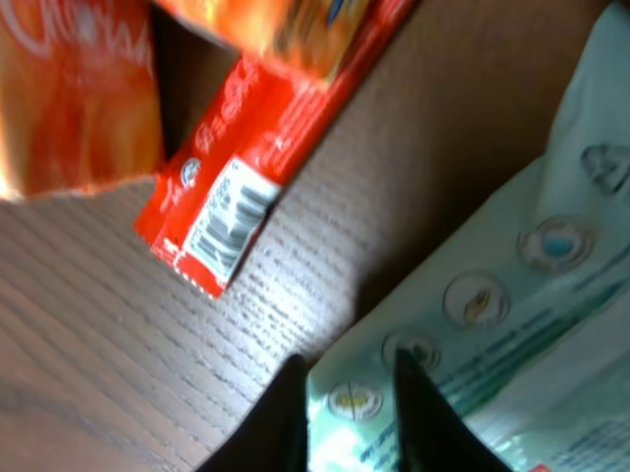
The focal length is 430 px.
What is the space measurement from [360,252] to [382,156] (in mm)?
26

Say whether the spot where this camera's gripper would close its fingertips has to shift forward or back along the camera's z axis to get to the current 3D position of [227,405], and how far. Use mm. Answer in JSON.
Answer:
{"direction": "forward", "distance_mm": 40}

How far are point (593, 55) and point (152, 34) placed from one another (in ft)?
0.345

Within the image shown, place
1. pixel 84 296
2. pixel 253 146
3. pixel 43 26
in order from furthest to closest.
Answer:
pixel 84 296, pixel 253 146, pixel 43 26

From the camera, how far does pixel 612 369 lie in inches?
3.20

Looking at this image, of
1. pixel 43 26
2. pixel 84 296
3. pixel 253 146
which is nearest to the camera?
pixel 43 26

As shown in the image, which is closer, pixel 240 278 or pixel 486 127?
pixel 486 127

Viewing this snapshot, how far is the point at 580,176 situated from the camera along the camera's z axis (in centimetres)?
7.8

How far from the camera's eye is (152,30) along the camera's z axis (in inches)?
4.45

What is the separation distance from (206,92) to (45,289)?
0.086 m

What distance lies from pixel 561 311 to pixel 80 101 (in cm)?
10.6

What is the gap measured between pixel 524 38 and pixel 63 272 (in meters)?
0.146

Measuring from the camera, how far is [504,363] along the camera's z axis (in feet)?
0.284

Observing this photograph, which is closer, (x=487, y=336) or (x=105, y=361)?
(x=487, y=336)

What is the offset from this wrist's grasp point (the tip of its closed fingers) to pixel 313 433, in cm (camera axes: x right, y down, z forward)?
(-0.6, 1.2, 0.6)

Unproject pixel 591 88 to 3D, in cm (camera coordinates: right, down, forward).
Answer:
(5.4, -2.9, 7.9)

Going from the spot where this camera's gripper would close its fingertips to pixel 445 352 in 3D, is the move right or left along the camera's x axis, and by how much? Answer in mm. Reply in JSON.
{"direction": "right", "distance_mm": 22}

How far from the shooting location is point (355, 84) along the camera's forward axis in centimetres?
10.2

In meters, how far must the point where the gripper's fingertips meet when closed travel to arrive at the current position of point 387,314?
0.020

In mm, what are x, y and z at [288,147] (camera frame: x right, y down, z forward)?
(-6, -22, 105)

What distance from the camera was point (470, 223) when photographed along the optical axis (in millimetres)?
94

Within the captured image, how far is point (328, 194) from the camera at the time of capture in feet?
0.367

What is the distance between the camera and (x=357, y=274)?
114mm

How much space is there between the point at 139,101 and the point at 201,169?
0.070ft

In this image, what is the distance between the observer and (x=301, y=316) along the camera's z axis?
12.1 cm

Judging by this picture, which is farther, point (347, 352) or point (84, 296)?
point (84, 296)

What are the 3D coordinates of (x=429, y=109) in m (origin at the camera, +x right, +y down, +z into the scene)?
(0.028, -0.031, 0.101)
